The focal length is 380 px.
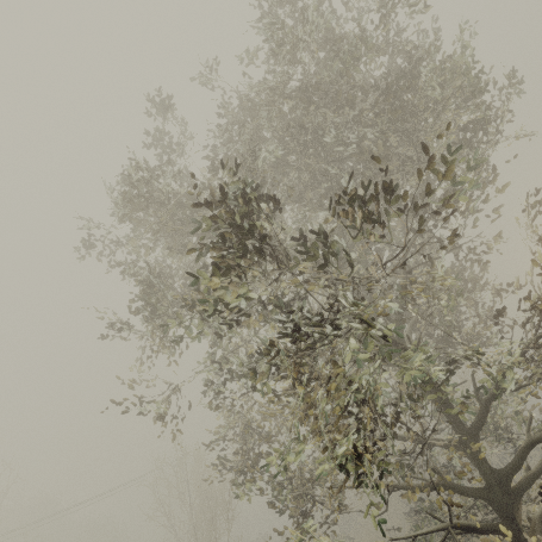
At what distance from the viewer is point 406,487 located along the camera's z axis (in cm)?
746

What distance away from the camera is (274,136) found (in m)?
9.12

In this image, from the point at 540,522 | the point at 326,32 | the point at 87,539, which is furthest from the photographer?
the point at 87,539

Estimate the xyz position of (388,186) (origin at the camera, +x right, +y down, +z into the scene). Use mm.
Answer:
(1329, -934, 4382)

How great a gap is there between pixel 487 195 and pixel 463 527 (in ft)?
20.8

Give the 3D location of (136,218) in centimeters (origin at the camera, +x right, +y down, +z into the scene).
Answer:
(-315, -120, 913)

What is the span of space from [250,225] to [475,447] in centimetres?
478

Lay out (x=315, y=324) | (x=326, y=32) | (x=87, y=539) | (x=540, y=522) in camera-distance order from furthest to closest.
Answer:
(x=87, y=539), (x=326, y=32), (x=540, y=522), (x=315, y=324)

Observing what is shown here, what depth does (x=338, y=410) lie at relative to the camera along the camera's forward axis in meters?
4.25

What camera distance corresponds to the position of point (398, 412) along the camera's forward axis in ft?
20.4

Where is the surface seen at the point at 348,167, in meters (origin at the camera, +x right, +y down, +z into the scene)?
(2.10, -2.76, 10.58)

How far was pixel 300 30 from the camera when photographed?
24.5 feet

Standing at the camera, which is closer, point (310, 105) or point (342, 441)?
point (342, 441)

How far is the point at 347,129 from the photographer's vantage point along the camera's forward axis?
852 cm

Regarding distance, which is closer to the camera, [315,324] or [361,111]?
[315,324]

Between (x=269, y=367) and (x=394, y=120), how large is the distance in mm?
6022

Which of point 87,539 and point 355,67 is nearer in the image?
point 355,67

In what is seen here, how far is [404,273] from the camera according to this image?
29.7 feet

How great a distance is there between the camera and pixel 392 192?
4419 mm

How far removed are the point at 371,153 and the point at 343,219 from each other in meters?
1.76

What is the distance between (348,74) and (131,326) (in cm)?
660

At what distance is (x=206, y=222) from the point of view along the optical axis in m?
4.69
